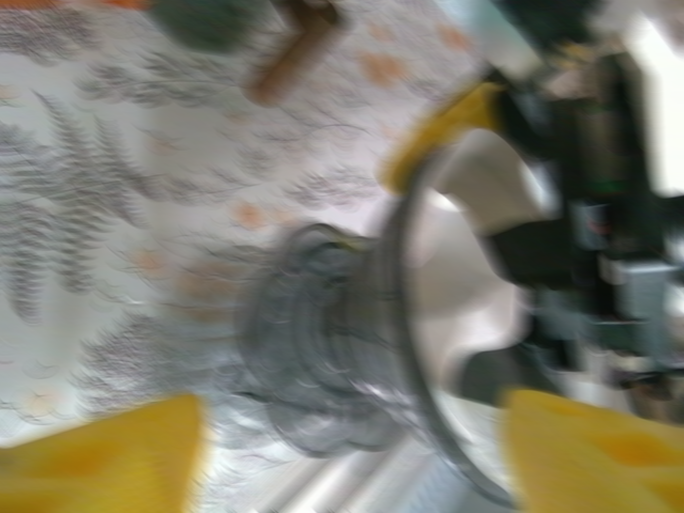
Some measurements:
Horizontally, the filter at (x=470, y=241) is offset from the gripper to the right.
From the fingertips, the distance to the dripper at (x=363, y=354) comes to 2.3 cm.
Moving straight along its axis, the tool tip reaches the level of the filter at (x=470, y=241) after 3.2 cm.
